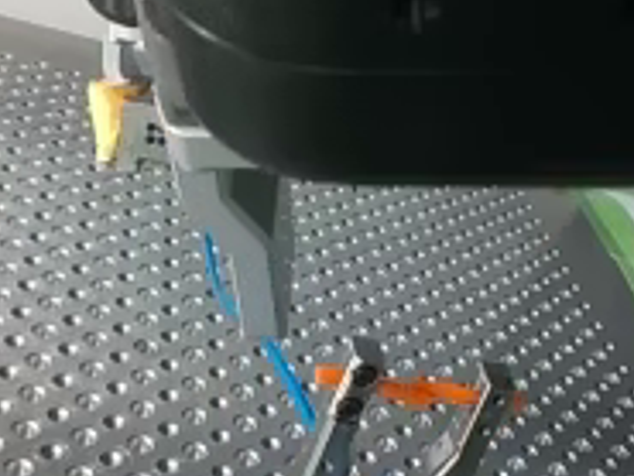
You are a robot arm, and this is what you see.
the point at x=214, y=368 or the point at x=553, y=292 nearer camera - The point at x=214, y=368.
the point at x=104, y=241 range from camera - 19.8 inches.
depth to the point at x=166, y=368 - 17.1 inches.
the point at x=505, y=347 z distance from camera - 20.6 inches.
viewer distance to the point at x=553, y=395 - 19.6 inches.
range to the point at x=183, y=344 - 17.6 inches.
straight-line distance the point at x=553, y=292 to the point at x=505, y=347 - 3.4 inches.
